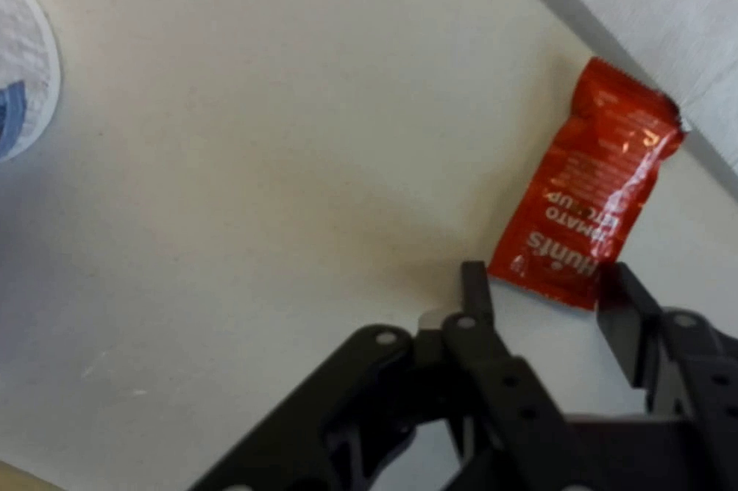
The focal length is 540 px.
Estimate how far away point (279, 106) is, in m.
0.152
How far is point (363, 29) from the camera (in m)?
0.148
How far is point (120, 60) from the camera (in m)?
0.147
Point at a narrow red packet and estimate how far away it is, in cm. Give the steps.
Position in the image: (620, 135)
Edge pixels: (540, 293), (642, 85)
Span in the image = sqrt((642 - 540)**2 + (293 - 85)**2) = 232 px
Actual span ~ 6.7 cm
Distance from the camera = focal length * actual span / span in the image = 540 * 6.7 / 232 = 15.6 cm
